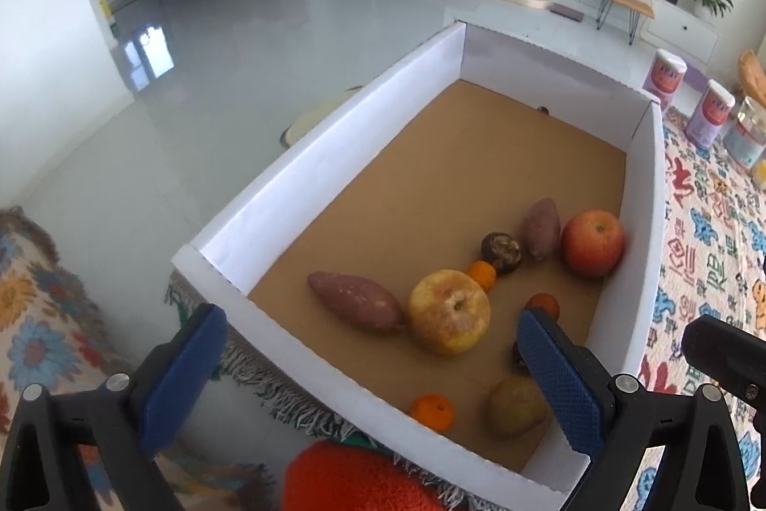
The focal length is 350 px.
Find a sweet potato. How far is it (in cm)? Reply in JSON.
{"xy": [355, 300], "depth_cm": 26.8}
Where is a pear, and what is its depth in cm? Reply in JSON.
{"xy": [517, 405], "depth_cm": 20.8}
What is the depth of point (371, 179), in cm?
39.2
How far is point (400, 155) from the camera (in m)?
0.413
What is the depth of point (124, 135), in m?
1.375
